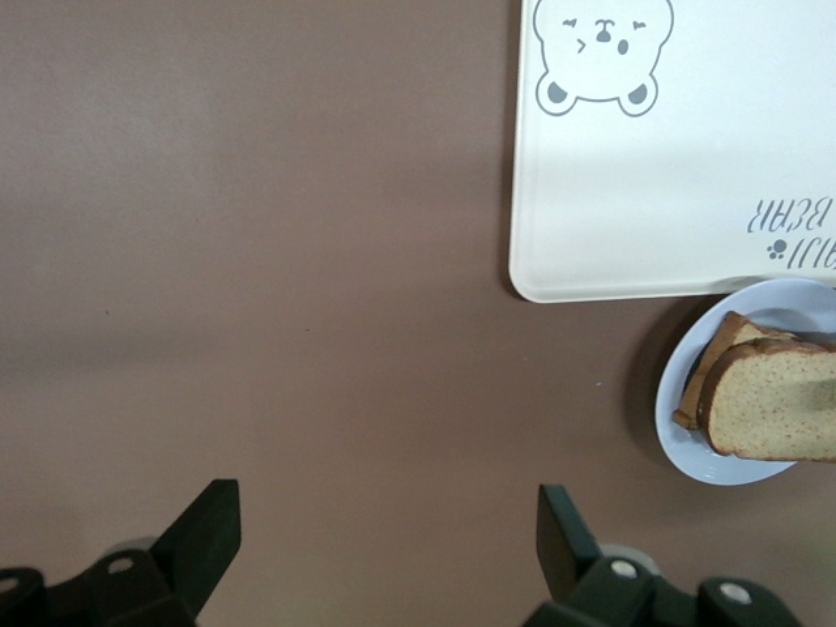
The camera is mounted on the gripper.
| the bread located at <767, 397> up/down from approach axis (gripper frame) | down 3 centimetres |
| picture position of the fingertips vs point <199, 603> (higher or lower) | higher |
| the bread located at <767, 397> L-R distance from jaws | right 32 centimetres |
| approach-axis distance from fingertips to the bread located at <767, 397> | 28 centimetres |
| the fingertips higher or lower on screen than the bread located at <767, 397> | lower |
